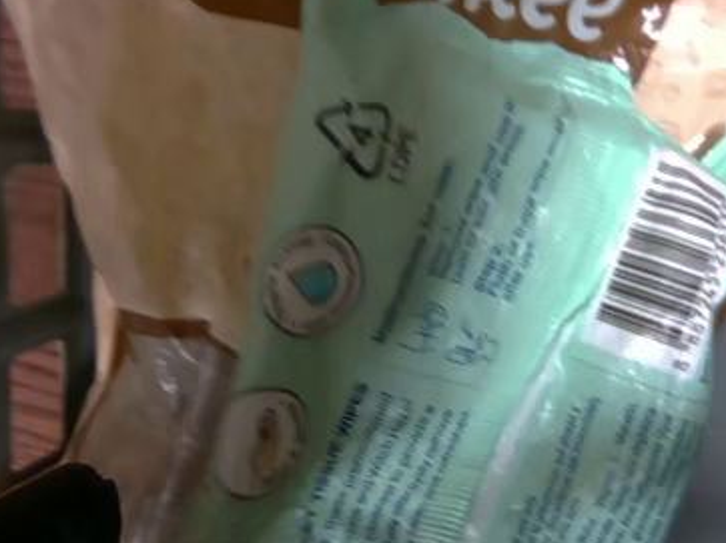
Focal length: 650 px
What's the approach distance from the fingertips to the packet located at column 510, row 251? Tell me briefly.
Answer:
Around 6mm forward.
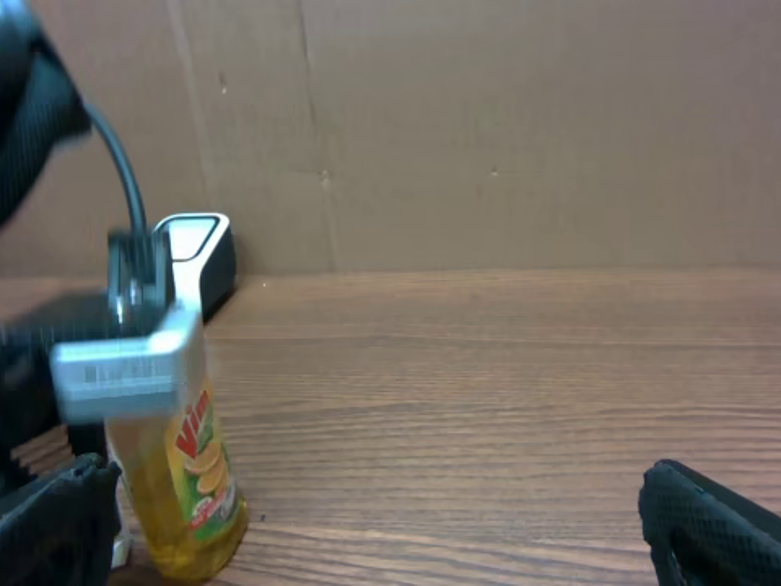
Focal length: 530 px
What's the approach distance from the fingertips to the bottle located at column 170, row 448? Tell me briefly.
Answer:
Around 126mm forward.
